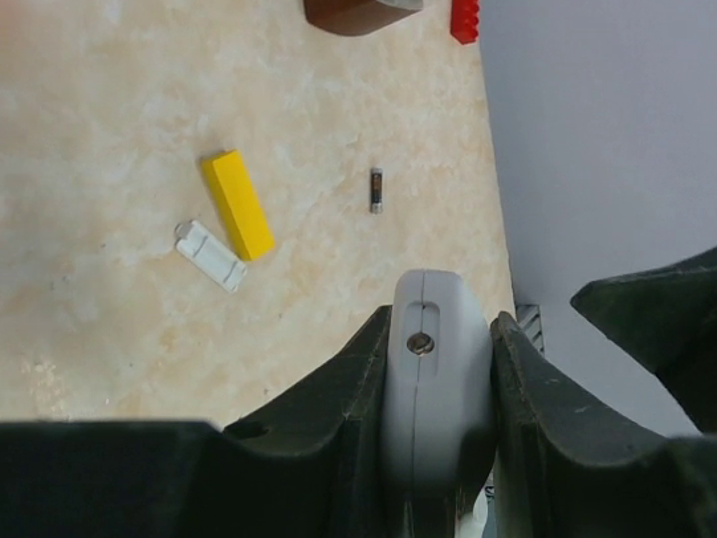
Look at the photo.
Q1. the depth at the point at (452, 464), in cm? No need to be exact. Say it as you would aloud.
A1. ten centimetres

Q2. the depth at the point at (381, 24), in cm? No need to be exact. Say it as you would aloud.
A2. fifty centimetres

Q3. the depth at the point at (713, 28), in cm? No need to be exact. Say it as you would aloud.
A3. sixty centimetres

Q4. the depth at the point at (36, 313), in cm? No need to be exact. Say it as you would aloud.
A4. thirty-three centimetres

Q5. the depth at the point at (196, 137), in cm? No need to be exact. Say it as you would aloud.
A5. forty centimetres

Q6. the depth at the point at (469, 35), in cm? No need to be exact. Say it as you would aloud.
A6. sixty-seven centimetres

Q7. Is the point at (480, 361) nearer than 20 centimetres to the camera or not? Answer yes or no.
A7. yes

